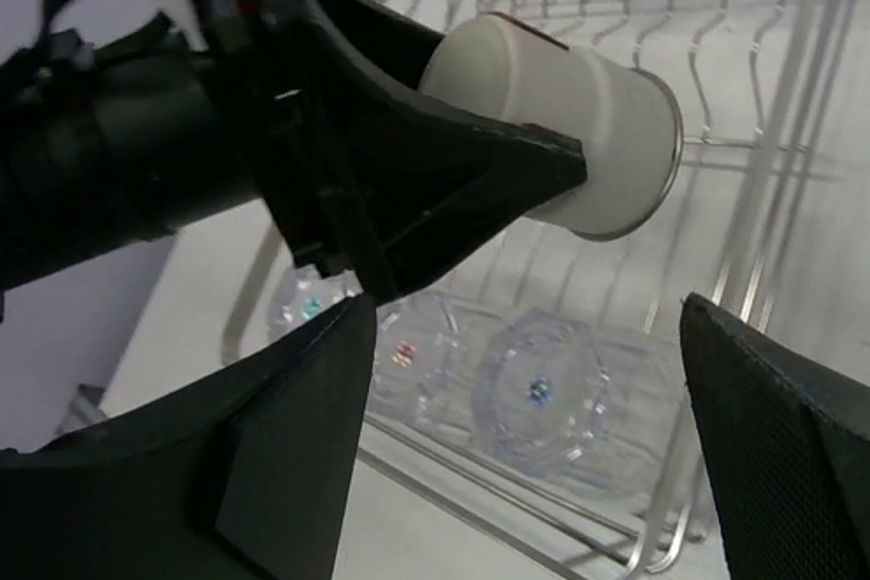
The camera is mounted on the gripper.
Align with the dish rack @ 740,25: left or right?
=> Going by the photo, right.
How far away along the pointing direction is the dish rack @ 740,25 from the gripper fingertips? [metres]
=> Roughly 0.275 metres ahead of the tips.
